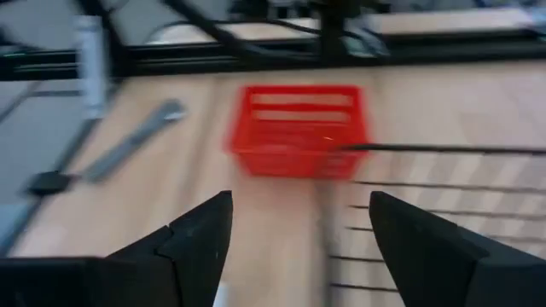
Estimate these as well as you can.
If a scanner swept across the photo starting from its right edge, which would it reach first, the black frame rail at (524, 188) or the black horizontal bar at (427, 186)?
the black frame rail
Would it be wrong to deny that the black frame rail at (524, 188) is to the left of the black horizontal bar at (427, 186), from the camera's perspective?
no
